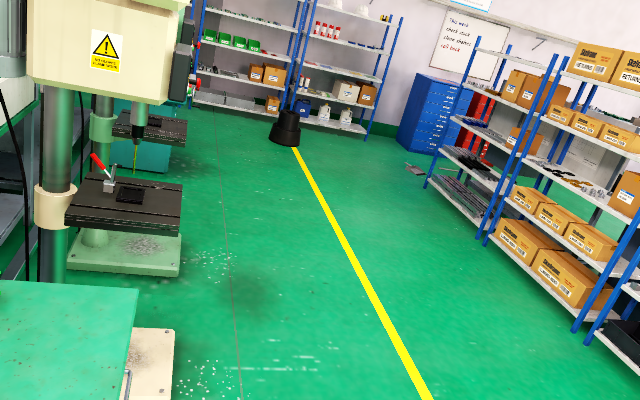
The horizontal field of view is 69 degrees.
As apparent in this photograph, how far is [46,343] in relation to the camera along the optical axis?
1.151 metres

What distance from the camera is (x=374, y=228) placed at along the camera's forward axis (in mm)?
4365

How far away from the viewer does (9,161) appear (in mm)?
3304

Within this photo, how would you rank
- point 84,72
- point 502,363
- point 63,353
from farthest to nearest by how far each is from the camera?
point 502,363, point 84,72, point 63,353

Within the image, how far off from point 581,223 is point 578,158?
2.854 feet

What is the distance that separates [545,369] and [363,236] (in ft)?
5.701

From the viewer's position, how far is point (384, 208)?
16.061ft

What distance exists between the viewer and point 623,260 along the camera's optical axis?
3.629 metres

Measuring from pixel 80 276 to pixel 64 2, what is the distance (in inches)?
69.83

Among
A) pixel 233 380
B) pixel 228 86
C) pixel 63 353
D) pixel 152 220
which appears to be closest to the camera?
pixel 63 353

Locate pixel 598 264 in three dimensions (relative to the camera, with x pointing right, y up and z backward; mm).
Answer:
(2037, -472, -3415)

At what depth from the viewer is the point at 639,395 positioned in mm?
3016

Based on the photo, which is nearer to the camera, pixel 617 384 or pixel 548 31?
pixel 617 384

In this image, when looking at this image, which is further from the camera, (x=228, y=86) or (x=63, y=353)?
(x=228, y=86)

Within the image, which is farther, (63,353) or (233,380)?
(233,380)

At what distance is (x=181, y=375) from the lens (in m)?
2.236

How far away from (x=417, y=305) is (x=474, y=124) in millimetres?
2680

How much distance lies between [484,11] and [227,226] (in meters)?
5.915

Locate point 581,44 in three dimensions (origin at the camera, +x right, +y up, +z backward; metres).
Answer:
(2.144, 1.275, -3.827)

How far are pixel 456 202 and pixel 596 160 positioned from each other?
1.448 metres

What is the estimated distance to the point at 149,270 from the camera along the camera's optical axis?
2838mm

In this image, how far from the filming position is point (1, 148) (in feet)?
9.852

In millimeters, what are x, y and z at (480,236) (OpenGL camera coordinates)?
(1669, -380, -4855)
